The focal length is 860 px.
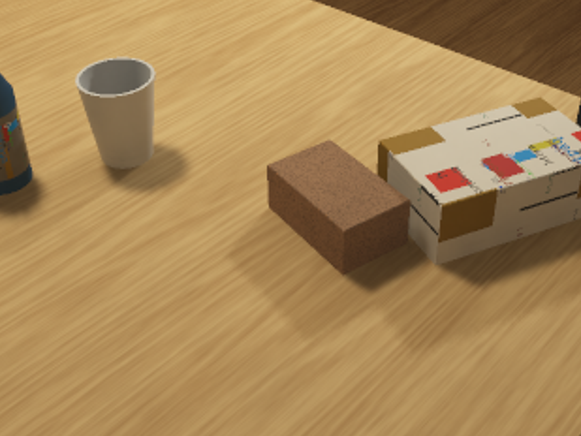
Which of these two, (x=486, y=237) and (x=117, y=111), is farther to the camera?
(x=117, y=111)

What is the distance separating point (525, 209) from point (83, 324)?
0.353 metres

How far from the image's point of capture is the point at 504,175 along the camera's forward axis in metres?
0.671

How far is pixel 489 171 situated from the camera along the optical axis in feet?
2.216

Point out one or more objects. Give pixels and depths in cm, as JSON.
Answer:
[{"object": "box", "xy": [495, 177], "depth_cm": 67.0}, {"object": "cup", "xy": [119, 113], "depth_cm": 74.2}]

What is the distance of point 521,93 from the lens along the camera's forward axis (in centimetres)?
88.1

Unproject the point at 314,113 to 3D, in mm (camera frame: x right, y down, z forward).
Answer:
(25, -105, 857)

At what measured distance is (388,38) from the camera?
3.215ft

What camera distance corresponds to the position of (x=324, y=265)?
0.683 m

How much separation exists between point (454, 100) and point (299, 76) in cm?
16.6

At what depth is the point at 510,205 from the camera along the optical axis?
67.5cm

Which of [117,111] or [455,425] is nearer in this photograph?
[455,425]

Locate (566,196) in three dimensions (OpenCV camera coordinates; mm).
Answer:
(224, -18, 697)

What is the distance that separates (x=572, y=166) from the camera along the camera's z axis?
0.680 metres

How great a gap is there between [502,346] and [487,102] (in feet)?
1.087

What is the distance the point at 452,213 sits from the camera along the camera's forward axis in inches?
25.65

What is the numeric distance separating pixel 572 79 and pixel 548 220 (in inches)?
83.68
